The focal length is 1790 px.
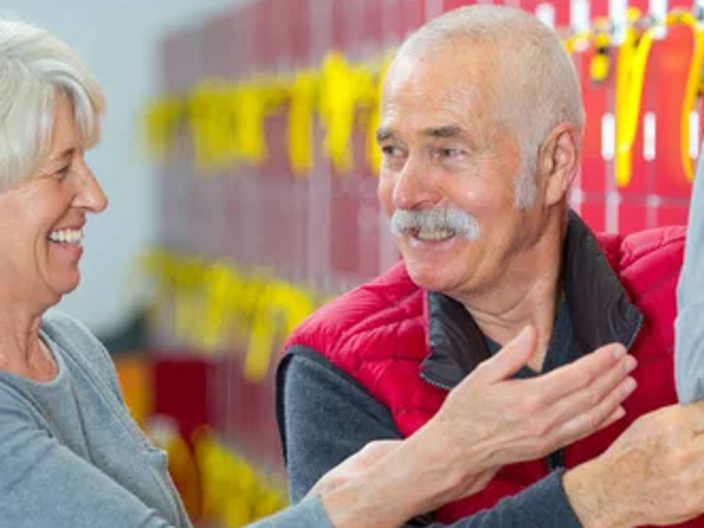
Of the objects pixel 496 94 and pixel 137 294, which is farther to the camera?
pixel 137 294

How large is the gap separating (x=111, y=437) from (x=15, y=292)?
0.74 feet

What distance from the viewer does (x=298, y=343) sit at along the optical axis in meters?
2.07

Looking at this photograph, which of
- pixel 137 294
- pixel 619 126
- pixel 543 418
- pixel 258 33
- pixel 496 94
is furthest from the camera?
pixel 137 294

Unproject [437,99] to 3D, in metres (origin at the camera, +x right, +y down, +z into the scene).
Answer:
(0.10, -0.19, 2.10)

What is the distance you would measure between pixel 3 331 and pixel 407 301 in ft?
1.57

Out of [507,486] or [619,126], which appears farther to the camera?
[619,126]

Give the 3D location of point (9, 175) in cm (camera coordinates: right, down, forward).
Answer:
(-36, -9, 189)

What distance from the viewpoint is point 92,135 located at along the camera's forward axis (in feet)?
6.52

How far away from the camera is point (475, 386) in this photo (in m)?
1.75

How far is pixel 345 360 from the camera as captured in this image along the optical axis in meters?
2.04

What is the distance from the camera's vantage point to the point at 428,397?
204 cm

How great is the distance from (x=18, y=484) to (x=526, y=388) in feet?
1.69

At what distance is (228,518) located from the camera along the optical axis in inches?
270

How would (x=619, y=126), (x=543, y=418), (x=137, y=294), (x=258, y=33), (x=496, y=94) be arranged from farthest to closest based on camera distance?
(x=137, y=294), (x=258, y=33), (x=619, y=126), (x=496, y=94), (x=543, y=418)

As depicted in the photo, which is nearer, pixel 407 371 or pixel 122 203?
pixel 407 371

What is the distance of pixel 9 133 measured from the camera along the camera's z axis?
1.87m

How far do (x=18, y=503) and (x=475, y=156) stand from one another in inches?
27.1

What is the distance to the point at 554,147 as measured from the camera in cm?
218

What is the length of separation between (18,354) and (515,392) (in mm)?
590

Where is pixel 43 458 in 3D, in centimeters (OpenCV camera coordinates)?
(-31, 20, 181)

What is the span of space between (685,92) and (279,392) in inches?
48.2

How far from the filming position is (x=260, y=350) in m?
6.27
